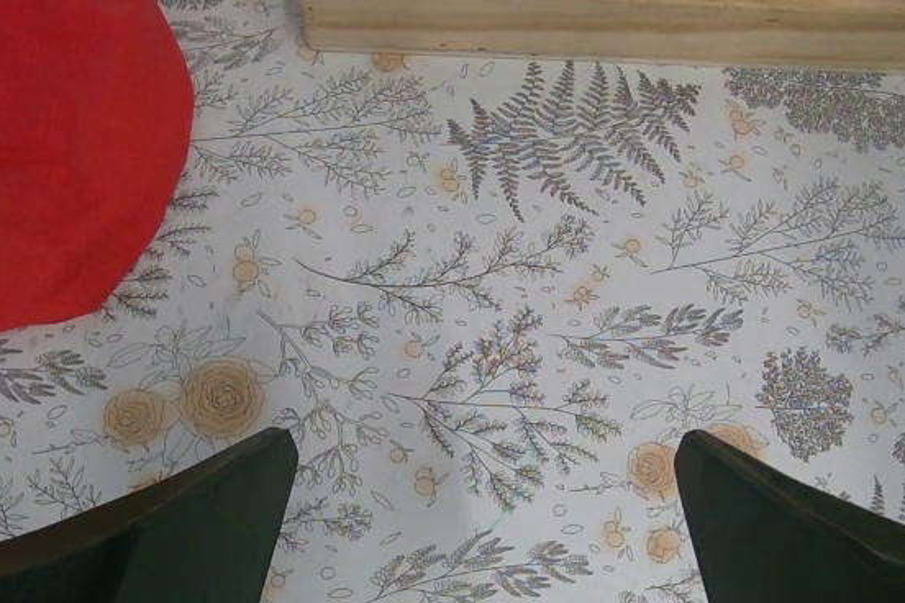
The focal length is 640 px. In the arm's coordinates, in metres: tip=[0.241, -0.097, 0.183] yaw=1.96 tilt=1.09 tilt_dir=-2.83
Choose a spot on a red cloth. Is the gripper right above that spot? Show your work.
Red cloth: pixel (81, 87)
Going straight down, the gripper lands at: (437, 472)
Error right in the image ≈ -0.172 m
Error up in the image ≈ 0.174 m
Image right, in the arm's axes = (cos(yaw), sin(yaw)) = (cos(1.96), sin(1.96)) = (-0.379, 0.925)
Image up, in the arm's axes = (-sin(yaw), cos(yaw)) = (-0.925, -0.379)
Move = error right * image right + error up * image up = -0.172 * (-0.379, 0.925) + 0.174 * (-0.925, -0.379) = (-0.096, -0.225) m
Target = tip + move = (0.241, -0.097) + (-0.096, -0.225) = (0.145, -0.322) m
Distance to move = sqrt((-0.096)^2 + (-0.225)^2) = 0.245 m
Lined up (within 0.02 m)? 0.245 >= 0.02, so no
